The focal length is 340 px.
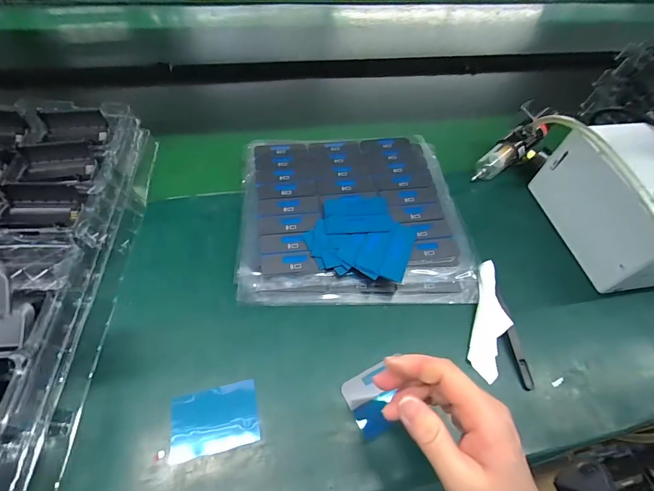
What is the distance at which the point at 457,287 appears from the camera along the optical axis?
0.382m

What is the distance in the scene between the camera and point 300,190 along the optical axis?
42.5 cm

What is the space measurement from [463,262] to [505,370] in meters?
0.117

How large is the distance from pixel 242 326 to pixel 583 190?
0.409m

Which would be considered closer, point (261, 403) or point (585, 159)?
point (261, 403)

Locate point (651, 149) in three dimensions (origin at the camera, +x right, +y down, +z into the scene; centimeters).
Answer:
(39.2, -11.6, 41.4)

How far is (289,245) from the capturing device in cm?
37.9

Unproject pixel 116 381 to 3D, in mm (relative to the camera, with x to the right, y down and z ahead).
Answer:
(-188, 122, 307)

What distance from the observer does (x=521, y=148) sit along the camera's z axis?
0.473 m

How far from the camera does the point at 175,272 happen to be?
1.228 ft

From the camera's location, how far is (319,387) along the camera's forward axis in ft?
1.030

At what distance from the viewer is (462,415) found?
211mm

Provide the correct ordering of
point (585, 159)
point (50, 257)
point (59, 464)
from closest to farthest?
point (59, 464) → point (50, 257) → point (585, 159)

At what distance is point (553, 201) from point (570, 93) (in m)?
0.343

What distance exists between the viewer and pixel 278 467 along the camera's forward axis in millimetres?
279

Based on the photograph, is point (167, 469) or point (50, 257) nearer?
point (167, 469)

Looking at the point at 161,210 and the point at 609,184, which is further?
the point at 161,210

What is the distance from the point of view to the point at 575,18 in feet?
3.912

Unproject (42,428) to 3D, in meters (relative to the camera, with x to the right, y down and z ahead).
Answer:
(-0.217, 0.140, 0.262)

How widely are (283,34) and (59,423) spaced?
3.962 feet

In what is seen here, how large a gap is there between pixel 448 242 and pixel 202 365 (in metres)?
0.294

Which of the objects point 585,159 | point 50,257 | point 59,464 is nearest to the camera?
point 59,464

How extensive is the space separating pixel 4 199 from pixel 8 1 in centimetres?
73.1
